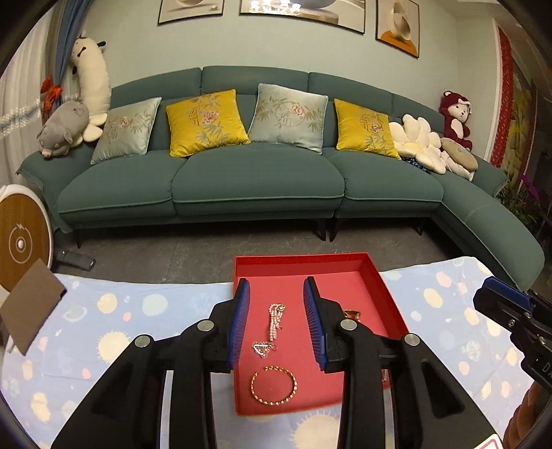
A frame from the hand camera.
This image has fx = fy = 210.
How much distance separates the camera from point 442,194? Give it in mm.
951 mm
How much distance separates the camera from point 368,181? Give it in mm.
875 mm
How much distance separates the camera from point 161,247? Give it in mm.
968 mm
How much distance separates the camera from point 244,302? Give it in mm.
108 mm
